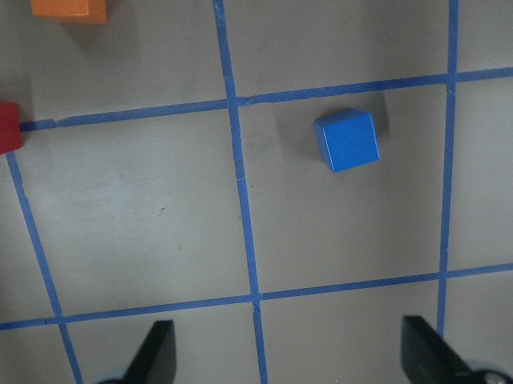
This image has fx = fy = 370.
lateral delta fingertips to the blue block at (346, 135)
Reply in plain English.
Answer: 74mm right to line up with the blue block at (346, 135).
need to line the fingers up with the red block at (10, 118), which way, left or right? Reply in plain English.
Answer: Looks like left.
Quick check: fingertips to the red block at (10, 118), along the approach axis, how far? Reply in plain English.
Answer: It's 230mm.
The blue block at (346, 135): how far in front of the fingers, along the direction the hand points? Reply in plain English.
Answer: 215mm along the approach axis.
